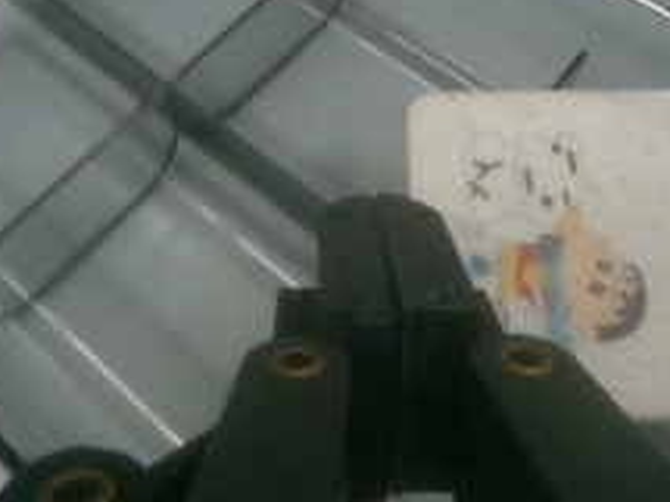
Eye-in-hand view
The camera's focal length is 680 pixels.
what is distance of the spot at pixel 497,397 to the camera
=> approx. 6.6 cm
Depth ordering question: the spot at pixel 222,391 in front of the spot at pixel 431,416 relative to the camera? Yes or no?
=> no
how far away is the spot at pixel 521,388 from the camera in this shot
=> approx. 6.7 cm
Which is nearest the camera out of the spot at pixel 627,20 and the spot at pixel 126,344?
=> the spot at pixel 126,344
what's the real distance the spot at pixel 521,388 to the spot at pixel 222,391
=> approx. 8.2 cm
